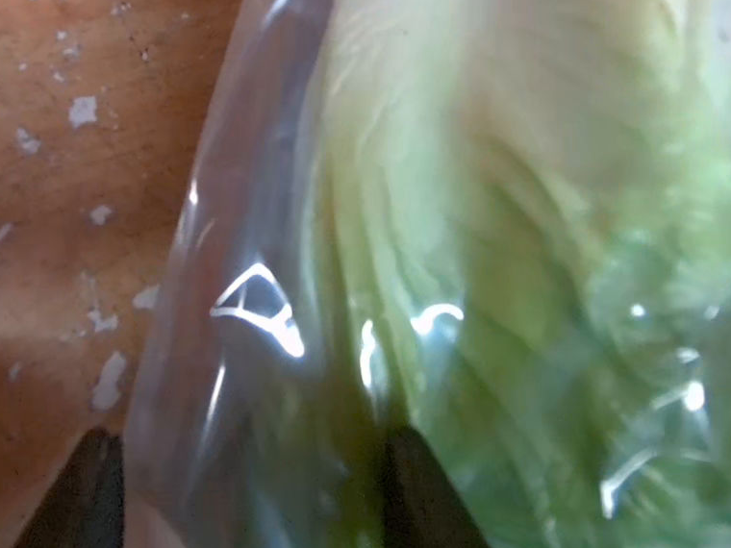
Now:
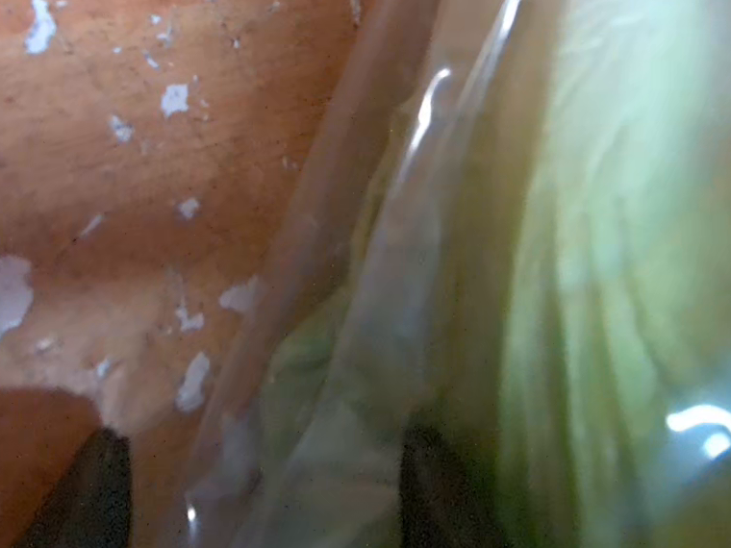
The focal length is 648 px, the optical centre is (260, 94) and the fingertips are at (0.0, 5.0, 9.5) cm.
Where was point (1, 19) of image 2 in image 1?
out of view
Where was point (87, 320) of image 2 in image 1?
out of view
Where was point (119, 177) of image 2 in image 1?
[28, 188]
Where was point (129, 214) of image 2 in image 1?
[39, 223]
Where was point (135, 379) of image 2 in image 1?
[49, 380]
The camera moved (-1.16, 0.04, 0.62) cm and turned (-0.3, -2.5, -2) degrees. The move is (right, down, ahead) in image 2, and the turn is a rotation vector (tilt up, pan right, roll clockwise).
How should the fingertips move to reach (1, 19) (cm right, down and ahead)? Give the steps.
In image 1: out of view, so can't triangulate
Depth by eye ≈ 9.1 cm
Right of the camera = (x - centre x) × depth / focal length = (1 - 260) × 9.1 / 648 = -3.6 cm
Down from the camera = (y - centre y) × depth / focal length = (19 - 94) × 9.1 / 648 = -1.1 cm
From the fingertips = (right, down, depth) - fingertips = (-3.6, -1.1, 9.1) - (0.0, 5.0, 9.5) = (-3.6, -6.1, -0.4) cm
Between the fingers? no
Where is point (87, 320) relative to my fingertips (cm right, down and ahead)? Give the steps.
In image 1: out of view, so can't triangulate
Depth by eye ≈ 9.6 cm
Right of the camera ≈ -2.6 cm
Down from the camera ≈ 3.1 cm
From the fingertips = (right, down, depth) - fingertips = (-2.6, 3.1, 9.6) - (0.0, 5.0, 9.5) = (-2.6, -1.9, 0.1) cm
Between the fingers? maybe
